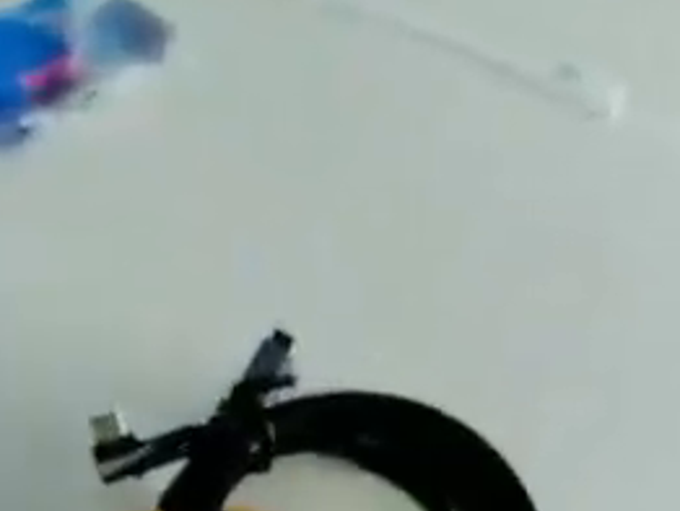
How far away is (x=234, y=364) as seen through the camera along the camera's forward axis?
17.2 centimetres

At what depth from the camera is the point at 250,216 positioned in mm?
215

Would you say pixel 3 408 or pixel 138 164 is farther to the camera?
pixel 138 164

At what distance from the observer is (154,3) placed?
0.340 m

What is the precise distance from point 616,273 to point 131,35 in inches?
10.44

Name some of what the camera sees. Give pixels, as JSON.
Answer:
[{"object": "white table", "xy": [670, 260]}]

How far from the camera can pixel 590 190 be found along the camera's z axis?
0.820 ft

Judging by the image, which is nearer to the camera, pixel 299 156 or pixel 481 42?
pixel 299 156

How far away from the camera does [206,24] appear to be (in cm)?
32.0

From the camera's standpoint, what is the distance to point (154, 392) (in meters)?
0.162

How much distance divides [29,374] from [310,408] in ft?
0.316

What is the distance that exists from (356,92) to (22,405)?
21.6cm

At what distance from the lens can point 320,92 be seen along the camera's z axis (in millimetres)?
276

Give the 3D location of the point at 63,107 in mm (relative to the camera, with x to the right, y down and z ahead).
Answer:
(-131, -75, 238)

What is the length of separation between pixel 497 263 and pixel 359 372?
75 millimetres

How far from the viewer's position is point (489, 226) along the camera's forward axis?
0.225 m

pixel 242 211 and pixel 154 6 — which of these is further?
pixel 154 6

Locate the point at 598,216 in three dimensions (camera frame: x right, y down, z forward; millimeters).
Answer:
(123, -18, 239)
